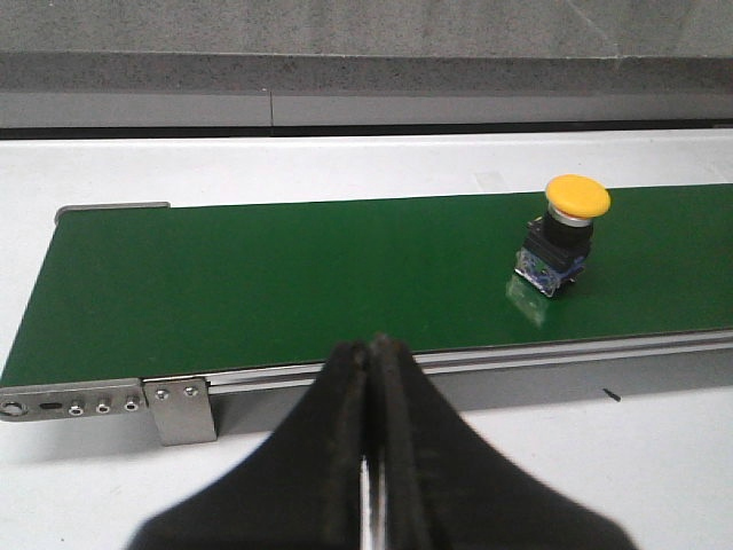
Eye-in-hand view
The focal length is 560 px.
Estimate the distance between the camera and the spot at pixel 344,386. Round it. 9 cm
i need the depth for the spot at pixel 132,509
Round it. 33 cm
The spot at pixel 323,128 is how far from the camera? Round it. 63 cm
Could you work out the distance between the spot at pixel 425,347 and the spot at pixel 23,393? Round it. 22 cm
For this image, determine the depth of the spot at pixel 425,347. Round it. 35 cm
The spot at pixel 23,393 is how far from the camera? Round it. 30 cm
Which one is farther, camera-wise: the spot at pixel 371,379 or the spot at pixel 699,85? The spot at pixel 699,85
